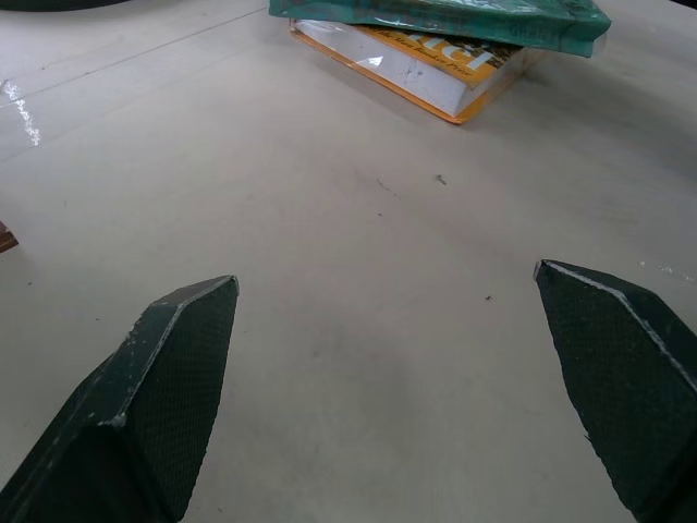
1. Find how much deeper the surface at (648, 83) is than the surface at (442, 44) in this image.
~8.4 centimetres
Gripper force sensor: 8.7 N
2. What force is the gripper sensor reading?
The gripper force sensor reads 8.7 N.
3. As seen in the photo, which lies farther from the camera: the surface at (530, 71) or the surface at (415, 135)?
The surface at (530, 71)
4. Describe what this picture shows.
Two dark gripper fingers reach over a pale, slightly marked surface, with a green plastic-wrapped item resting on an orange and white book-like object at the top.
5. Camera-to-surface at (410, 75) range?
~28.8 centimetres
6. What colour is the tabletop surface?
The surface is a light greyish white.
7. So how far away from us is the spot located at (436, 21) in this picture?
~28.8 centimetres
